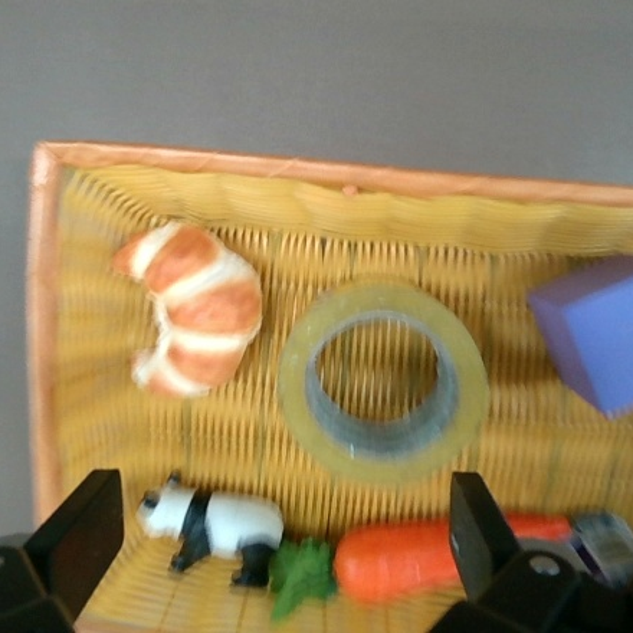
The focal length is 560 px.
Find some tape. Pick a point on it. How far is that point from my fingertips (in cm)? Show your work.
Where the fingertips would meet: at (286, 504), depth ≈ 16.4 cm
Tape: at (400, 449), depth ≈ 31.0 cm
Forward = object depth - fingertip depth = 31.0 - 16.4 = 14.6 cm
Right of the fingertips ≈ 5.5 cm
Down from the fingertips ≈ 2.4 cm
Distance = √(forward² + right² + down²) = √(14.6² + 5.5² + 2.4²) = 15.8 cm
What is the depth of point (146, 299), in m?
0.34
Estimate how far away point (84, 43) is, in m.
0.33
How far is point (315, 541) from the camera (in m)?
0.34
